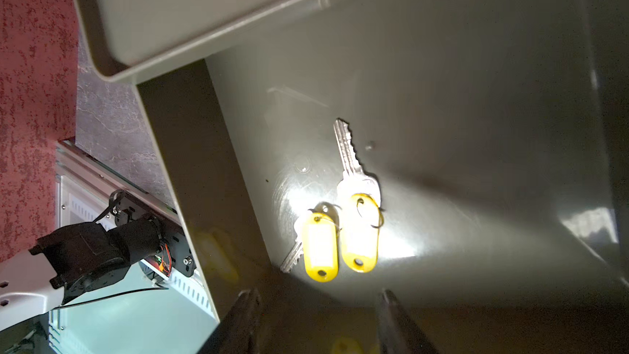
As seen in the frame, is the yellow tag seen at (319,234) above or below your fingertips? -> Above.
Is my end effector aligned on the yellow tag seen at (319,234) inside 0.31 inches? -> No.
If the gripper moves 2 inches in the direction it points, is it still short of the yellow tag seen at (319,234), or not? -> Yes.
